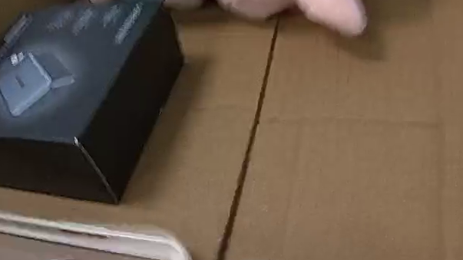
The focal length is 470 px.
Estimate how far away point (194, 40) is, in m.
0.269
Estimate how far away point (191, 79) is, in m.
0.249
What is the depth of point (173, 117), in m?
0.234
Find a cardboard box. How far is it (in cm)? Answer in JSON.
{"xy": [59, 114], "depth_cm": 18.9}
